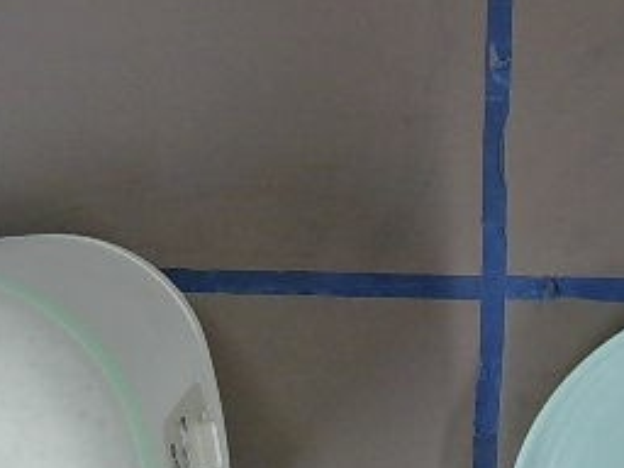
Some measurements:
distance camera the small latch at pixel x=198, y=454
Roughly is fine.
About 40 cm.
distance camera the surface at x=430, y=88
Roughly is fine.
About 46 cm.
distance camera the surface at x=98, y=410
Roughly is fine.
About 31 cm.
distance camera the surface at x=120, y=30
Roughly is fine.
About 47 cm.
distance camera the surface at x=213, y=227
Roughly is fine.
About 48 cm.
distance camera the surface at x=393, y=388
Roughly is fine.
About 48 cm.
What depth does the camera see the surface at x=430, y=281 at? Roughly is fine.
About 47 cm.
